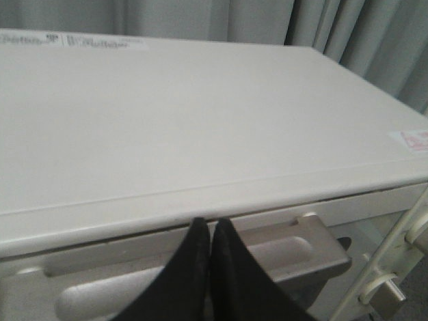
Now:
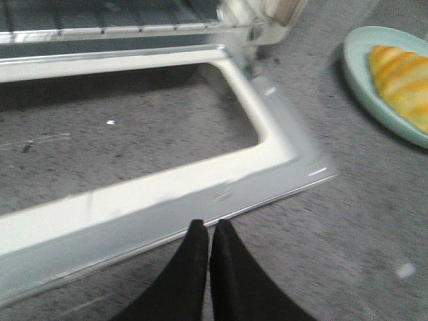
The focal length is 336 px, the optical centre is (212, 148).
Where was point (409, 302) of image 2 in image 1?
out of view
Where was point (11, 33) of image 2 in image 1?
out of view
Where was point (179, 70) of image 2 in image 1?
out of view
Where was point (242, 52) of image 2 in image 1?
out of view
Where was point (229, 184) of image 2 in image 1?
out of view
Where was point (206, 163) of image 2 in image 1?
out of view
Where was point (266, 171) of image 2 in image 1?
out of view
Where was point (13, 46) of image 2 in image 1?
out of view
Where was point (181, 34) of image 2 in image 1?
out of view
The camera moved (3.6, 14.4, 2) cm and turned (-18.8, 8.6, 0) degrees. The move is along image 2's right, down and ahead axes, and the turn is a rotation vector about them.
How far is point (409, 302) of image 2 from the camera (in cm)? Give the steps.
Same point in image 1: out of view, so can't triangulate
Estimated depth ≈ 24.6 cm
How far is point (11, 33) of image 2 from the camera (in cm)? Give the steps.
Same point in image 1: out of view, so can't triangulate
Estimated depth ≈ 22.3 cm
